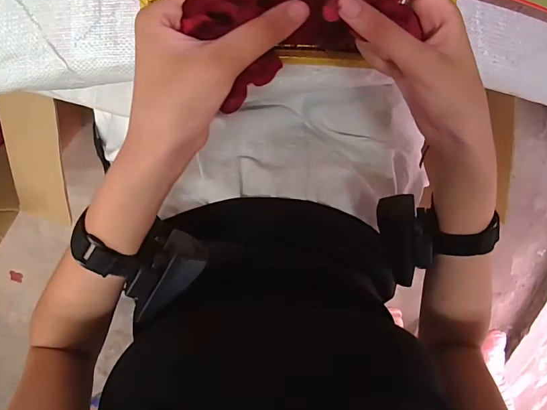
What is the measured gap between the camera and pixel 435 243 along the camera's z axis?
291 millimetres

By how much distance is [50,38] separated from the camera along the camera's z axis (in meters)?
0.285

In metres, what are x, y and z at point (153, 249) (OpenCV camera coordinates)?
(-0.080, 0.030, 0.266)

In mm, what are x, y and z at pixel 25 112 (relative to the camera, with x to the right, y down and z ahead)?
(-353, -146, 515)

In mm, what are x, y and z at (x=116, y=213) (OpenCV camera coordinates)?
(-95, 4, 240)

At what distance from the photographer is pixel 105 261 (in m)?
0.253

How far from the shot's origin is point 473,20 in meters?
0.314

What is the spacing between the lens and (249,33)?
202mm

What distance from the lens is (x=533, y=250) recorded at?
4.289ft

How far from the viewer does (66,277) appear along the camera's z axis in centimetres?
27.6

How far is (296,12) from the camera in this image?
206 mm

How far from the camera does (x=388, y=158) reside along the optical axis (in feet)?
1.271
